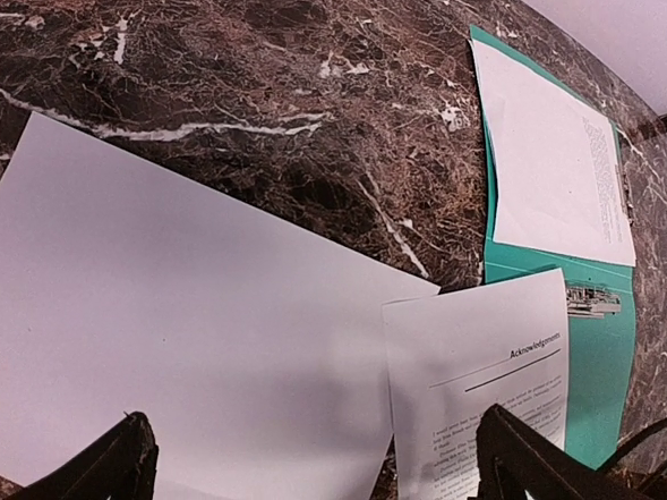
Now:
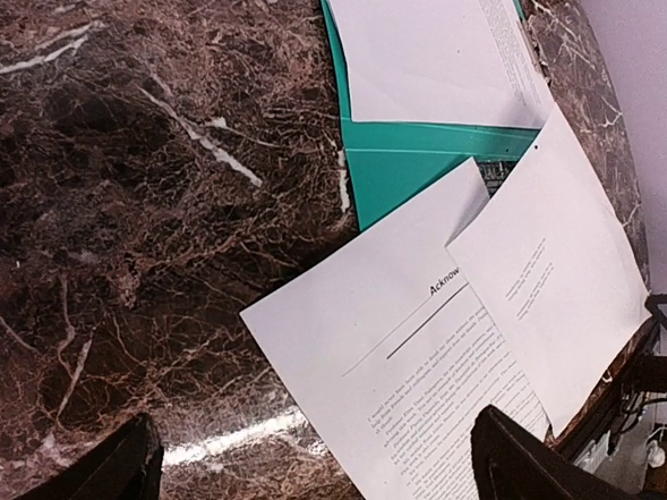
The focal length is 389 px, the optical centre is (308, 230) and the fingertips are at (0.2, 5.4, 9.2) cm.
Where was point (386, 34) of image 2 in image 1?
[525, 172]
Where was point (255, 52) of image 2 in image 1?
[437, 172]
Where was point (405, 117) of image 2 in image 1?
[527, 243]
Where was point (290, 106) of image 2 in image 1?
[455, 220]
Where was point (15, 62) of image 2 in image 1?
[260, 126]
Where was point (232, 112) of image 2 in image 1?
[417, 217]
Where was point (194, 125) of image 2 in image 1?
[391, 221]
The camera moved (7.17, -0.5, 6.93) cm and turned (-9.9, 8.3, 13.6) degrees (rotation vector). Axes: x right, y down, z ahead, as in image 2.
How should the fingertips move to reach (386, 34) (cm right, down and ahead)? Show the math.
In image 1: (525, 172)
Lens distortion: too large to triangulate
Depth ≈ 26.3 cm
Right of the camera ≈ 5.9 cm
Down from the camera ≈ -14.7 cm
Offset = (right, down, depth) − fingertips = (5.9, -14.7, 26.3) − (0.2, 5.4, 9.2) = (5.7, -20.1, 17.1) cm
Would the fingertips close on that exact spot? no
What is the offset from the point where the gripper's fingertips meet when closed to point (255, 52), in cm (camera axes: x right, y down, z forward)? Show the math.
In image 1: (437, 172)
Lens distortion: too large to triangulate
Depth ≈ 21.8 cm
Right of the camera ≈ -3.2 cm
Down from the camera ≈ -10.8 cm
Offset = (right, down, depth) − fingertips = (-3.2, -10.8, 21.8) − (0.2, 5.4, 9.2) = (-3.4, -16.2, 12.6) cm
Would the fingertips close on that exact spot? no
